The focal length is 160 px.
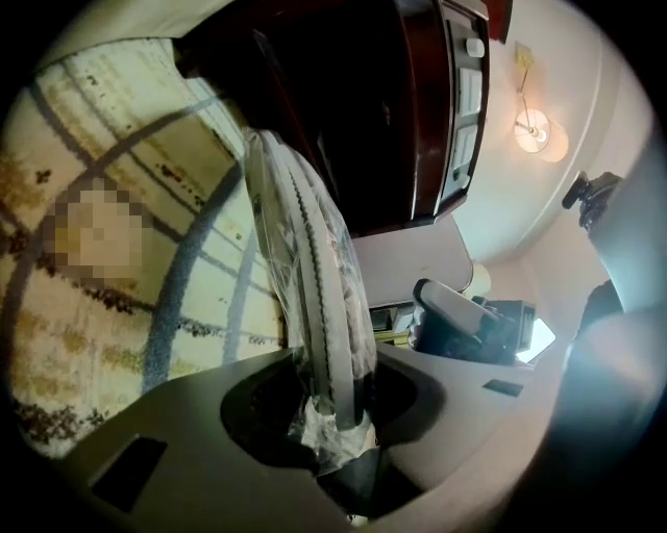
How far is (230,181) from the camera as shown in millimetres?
212

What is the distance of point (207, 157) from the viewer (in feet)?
0.55

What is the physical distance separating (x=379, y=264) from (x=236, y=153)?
26.43 inches

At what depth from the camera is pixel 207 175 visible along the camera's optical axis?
17.0 cm

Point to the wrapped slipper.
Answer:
[316,303]

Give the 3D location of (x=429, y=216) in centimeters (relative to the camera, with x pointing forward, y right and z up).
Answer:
(36.4, 26.2, 12.2)

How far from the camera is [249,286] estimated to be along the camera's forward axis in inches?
8.91

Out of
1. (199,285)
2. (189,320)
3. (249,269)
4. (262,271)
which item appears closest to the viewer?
(189,320)

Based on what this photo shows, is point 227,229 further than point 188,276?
Yes

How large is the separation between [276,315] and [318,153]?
1.146 ft

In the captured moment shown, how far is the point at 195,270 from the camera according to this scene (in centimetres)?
14.7

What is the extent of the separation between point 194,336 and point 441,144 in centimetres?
46.4

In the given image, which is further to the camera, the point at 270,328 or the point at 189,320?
the point at 270,328

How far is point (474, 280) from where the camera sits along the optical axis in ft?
4.84

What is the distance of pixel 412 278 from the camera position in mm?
631

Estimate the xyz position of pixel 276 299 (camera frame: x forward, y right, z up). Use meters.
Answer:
(0.286, -0.100, -0.070)

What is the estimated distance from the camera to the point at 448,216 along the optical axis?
74.3 cm

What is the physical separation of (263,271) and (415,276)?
1.998 feet
